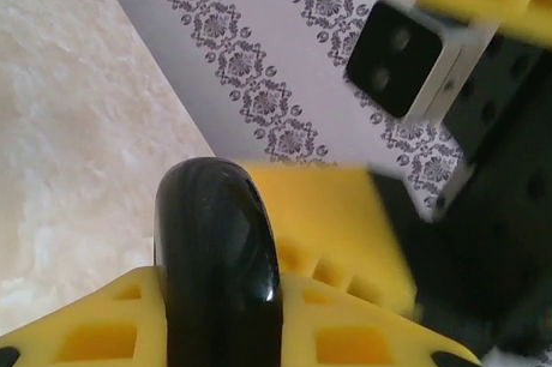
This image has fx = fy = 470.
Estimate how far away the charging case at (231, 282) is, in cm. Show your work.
Actual size ≈ 1.9 cm
Edge pixels: (162, 290), (280, 277)
Size in pixels = √((280 − 162)² + (290 − 277)²) = 119 px
Depth = focal length × actual size / size in pixels = 470 × 1.9 / 119 = 7.5 cm
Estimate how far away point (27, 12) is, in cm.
36.8
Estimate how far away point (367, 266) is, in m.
0.127
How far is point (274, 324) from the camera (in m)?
0.072
